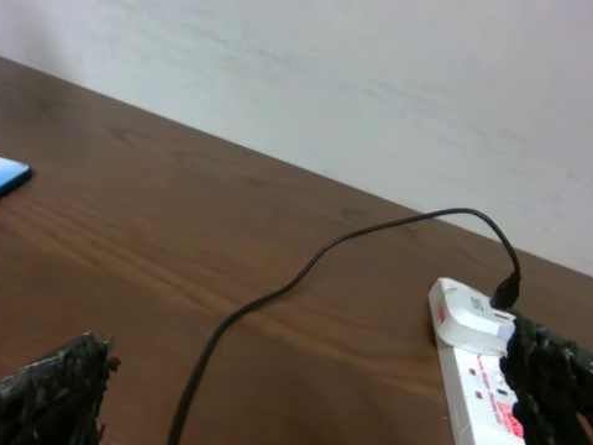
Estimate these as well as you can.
Work out whether the pale wall near column 399, row 85 or point column 197, row 340 is the more distant one.
=> pale wall near column 399, row 85
Ranking point column 542, row 192 and point column 566, row 411 by distance from the camera, which comes out farther?
=> point column 542, row 192
Is point column 489, row 67 nearer to the camera than point column 75, row 162, or the other way round?
=> point column 75, row 162
What distance separates point column 493, row 35 from the camera? Measure in m.
=> 0.501
How far away from the viewer does point column 539, row 20 sit? Measure in m.
=> 0.487
